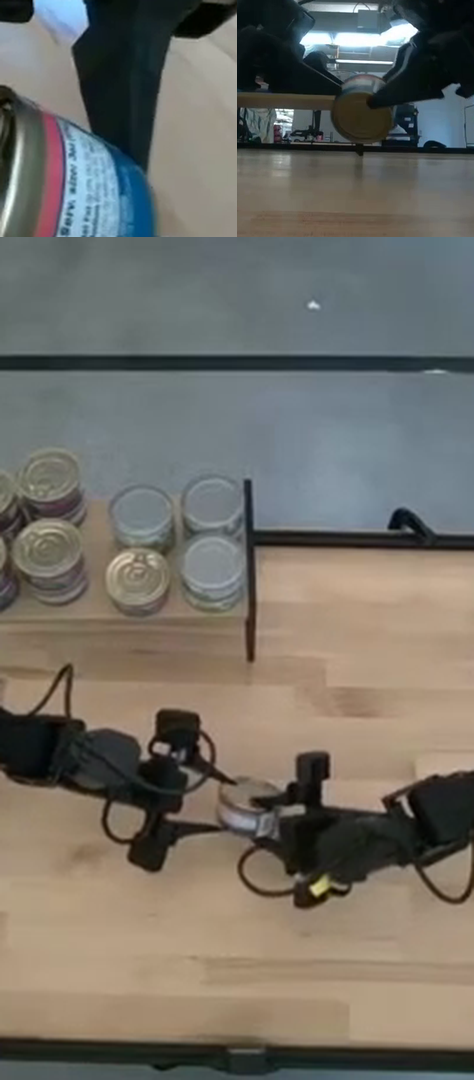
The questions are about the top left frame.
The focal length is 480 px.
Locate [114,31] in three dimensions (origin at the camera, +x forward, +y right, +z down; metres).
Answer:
(0.171, -0.002, -0.029)

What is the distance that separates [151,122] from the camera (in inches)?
6.21

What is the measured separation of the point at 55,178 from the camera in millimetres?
110

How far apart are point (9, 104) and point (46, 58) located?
0.796 ft

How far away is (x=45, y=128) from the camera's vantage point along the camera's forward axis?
4.65 inches

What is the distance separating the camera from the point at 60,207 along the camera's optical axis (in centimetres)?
10.6

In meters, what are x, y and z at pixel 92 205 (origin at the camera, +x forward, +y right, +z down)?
(0.112, -0.006, 0.020)

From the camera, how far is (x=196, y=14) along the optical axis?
21.5cm

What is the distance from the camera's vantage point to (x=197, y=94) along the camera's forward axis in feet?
1.04

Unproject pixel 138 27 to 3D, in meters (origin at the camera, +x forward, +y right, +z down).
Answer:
(0.162, 0.005, -0.028)

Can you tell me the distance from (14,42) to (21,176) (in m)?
0.30

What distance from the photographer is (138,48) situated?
0.16 meters

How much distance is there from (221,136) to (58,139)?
18.0 cm

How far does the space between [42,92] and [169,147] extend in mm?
99

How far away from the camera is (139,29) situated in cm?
16.2

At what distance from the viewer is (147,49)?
16.3cm
